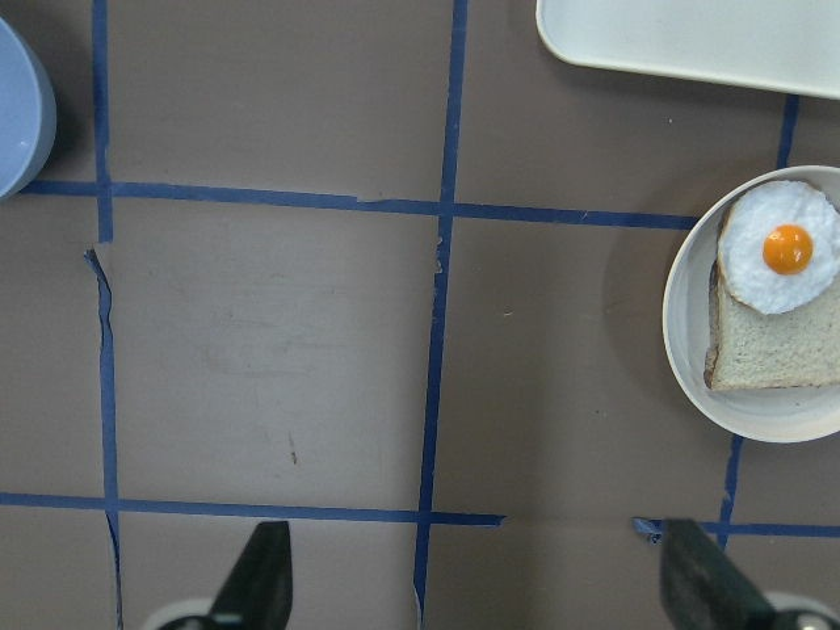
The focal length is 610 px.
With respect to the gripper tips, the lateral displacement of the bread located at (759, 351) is 22.9 centimetres to the right.
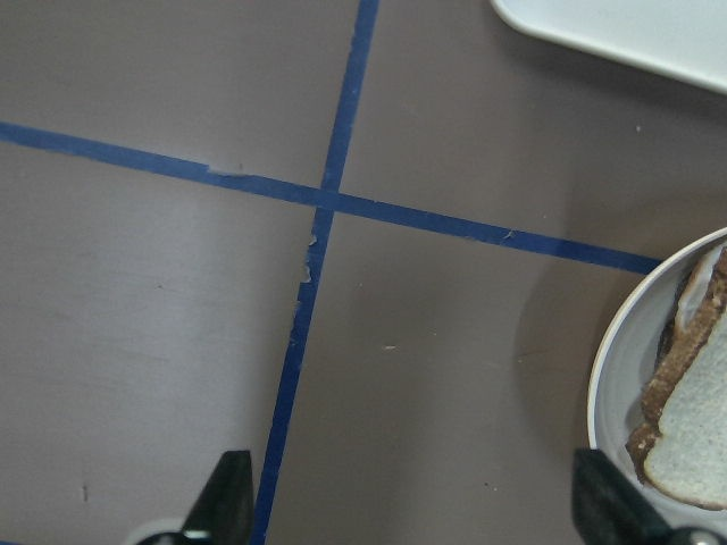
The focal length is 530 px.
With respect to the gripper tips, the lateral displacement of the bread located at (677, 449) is 15.3 centimetres to the right.
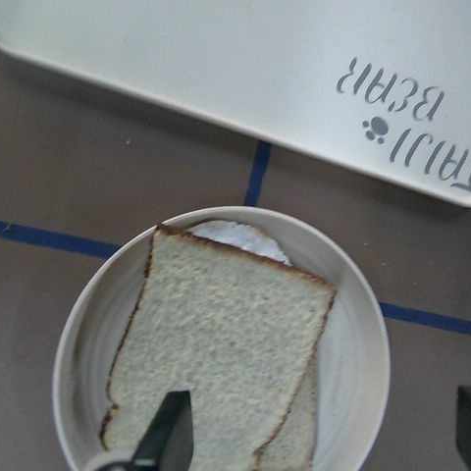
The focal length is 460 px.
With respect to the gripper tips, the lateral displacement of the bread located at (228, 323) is 4.6 centimetres to the left.
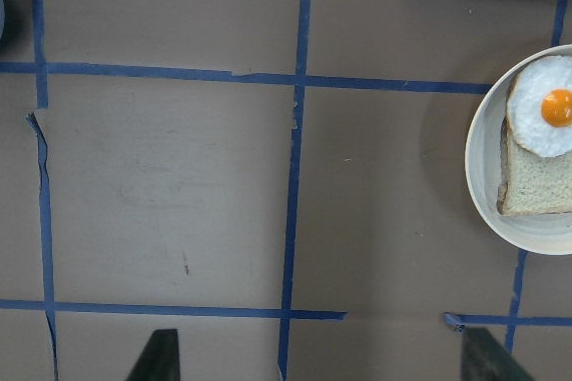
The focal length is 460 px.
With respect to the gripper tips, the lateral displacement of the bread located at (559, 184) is 25.3 centimetres to the right.
